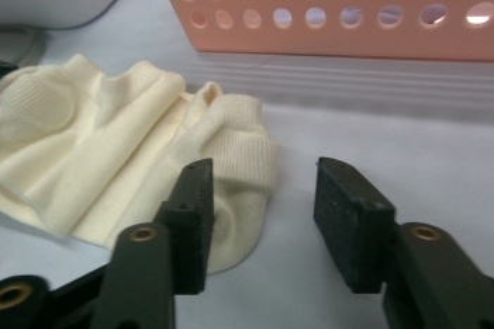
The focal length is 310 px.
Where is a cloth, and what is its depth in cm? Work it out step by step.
Position in the image: (73, 158)
Edges: (93, 242), (136, 63)
Size in pixels = √((136 − 93)² + (242 − 63)²) = 184 px
Actual size ≈ 8.0 cm
Distance from the camera = focal length × actual size ÷ size in pixels = 310 × 8.0 ÷ 184 = 13.5 cm
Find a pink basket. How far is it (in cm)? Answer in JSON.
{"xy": [429, 30], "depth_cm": 12.0}
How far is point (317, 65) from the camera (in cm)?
14.8
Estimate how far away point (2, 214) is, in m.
0.15
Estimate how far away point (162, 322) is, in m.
0.04
